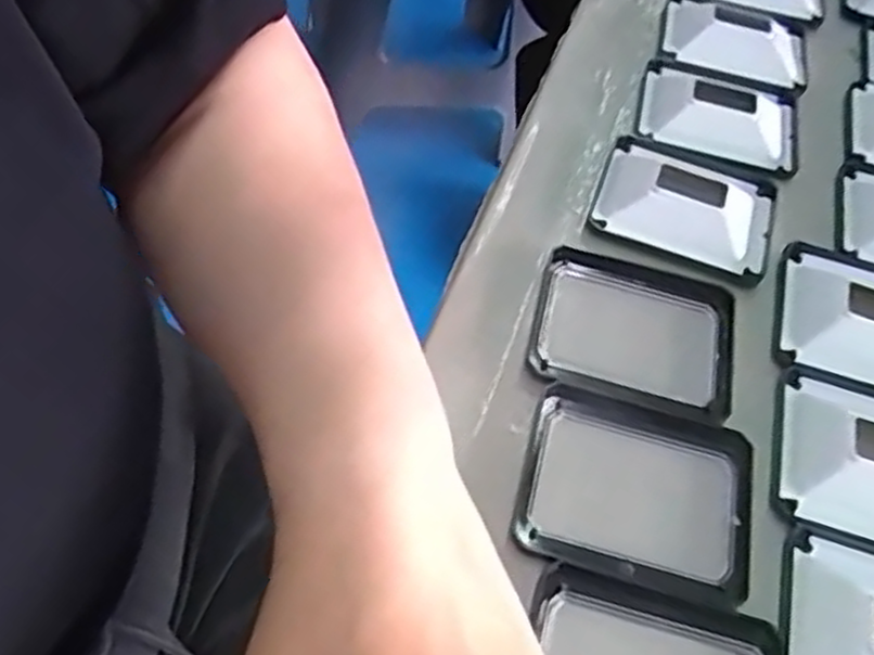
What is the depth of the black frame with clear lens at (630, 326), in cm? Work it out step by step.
Edges: (536, 308), (731, 360)
Physical size ~ 8.3 cm
Size in pixels = sqrt((731 - 536)**2 + (360 - 308)**2) = 202 px
Focal length ~ 820 px
Depth = focal length * physical size / size in pixels = 820 * 8.3 / 202 = 33.7 cm
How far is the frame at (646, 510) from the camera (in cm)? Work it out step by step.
Edges: (526, 467), (748, 527)
Physical size ~ 8.3 cm
Size in pixels = sqrt((748 - 526)**2 + (527 - 467)**2) = 230 px
Depth = focal length * physical size / size in pixels = 820 * 8.3 / 230 = 29.6 cm
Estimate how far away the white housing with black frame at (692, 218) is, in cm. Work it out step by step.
Edges: (601, 181), (768, 238)
Physical size ~ 8.2 cm
Size in pixels = sqrt((768 - 601)**2 + (238 - 181)**2) = 176 px
Depth = focal length * physical size / size in pixels = 820 * 8.2 / 176 = 38.2 cm
